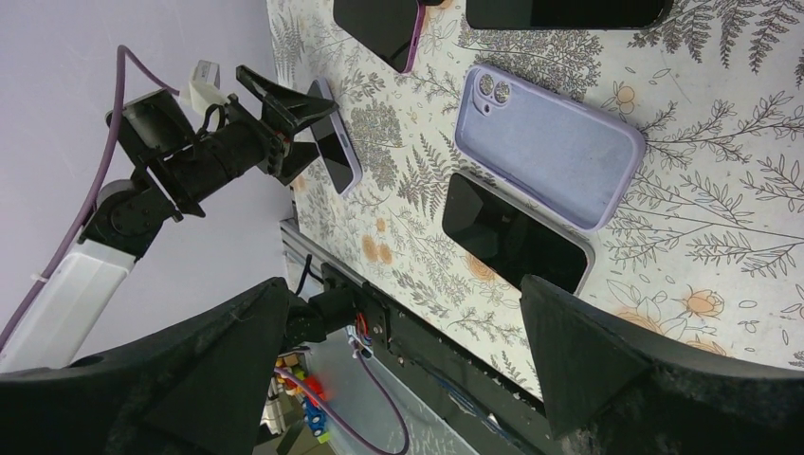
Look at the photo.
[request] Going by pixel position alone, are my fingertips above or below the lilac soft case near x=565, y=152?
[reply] below
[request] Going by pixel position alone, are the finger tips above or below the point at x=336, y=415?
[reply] above
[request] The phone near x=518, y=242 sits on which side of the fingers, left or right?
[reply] right
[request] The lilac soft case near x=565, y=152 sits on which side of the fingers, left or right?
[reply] right
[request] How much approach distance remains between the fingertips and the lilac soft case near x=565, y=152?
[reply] about 14.5 centimetres
